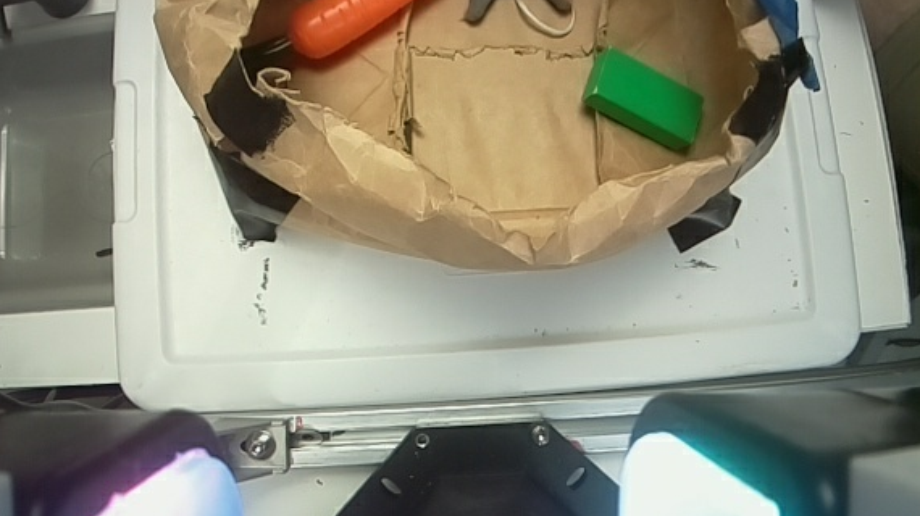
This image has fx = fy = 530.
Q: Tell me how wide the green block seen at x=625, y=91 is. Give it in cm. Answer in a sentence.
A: From the image, the width of the green block seen at x=625, y=91 is estimated at 3.2 centimetres.
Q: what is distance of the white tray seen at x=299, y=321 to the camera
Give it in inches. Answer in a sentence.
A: The camera sees the white tray seen at x=299, y=321 at a depth of 11.4 inches.
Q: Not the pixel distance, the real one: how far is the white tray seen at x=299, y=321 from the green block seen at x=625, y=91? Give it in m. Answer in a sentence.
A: The real-world distance between the white tray seen at x=299, y=321 and the green block seen at x=625, y=91 is approximately 0.210 metres.
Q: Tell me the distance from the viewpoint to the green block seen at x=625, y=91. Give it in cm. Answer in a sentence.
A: The green block seen at x=625, y=91 sits 26.9 centimetres from the camera.
